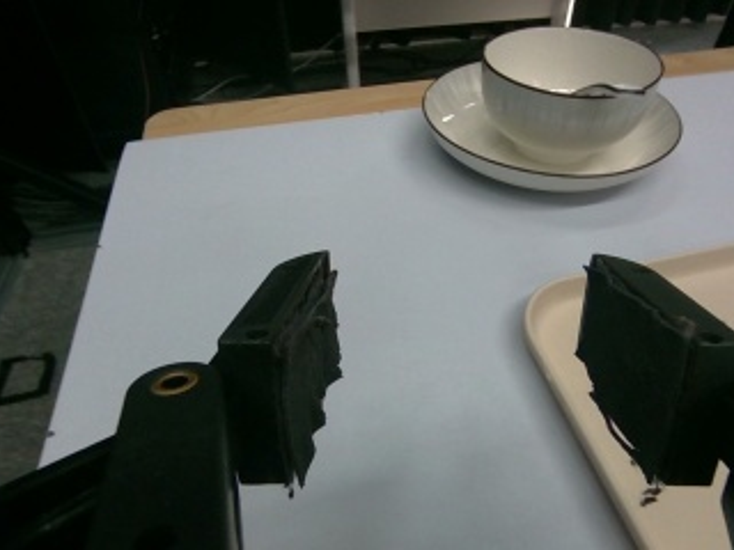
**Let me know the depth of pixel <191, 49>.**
Roughly 202 centimetres

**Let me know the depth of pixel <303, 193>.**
Roughly 34 centimetres

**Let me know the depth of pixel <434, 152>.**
Roughly 37 centimetres

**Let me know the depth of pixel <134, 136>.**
Roughly 139 centimetres

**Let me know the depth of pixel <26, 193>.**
Roughly 137 centimetres

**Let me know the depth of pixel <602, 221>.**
Roughly 30 centimetres

